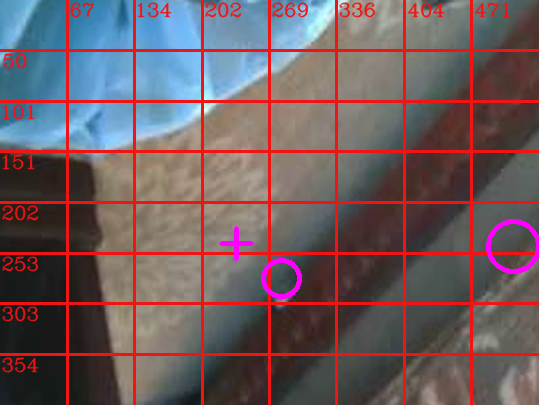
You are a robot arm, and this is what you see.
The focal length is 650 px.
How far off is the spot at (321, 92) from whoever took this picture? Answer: Approximately 31.1 inches.
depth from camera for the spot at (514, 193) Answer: Approximately 27.1 inches.
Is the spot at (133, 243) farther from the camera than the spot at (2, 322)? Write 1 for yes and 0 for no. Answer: 1
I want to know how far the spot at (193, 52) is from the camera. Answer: Approximately 11.0 inches.
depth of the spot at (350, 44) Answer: Approximately 29.4 inches.
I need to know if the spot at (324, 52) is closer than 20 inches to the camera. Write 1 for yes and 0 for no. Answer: 0
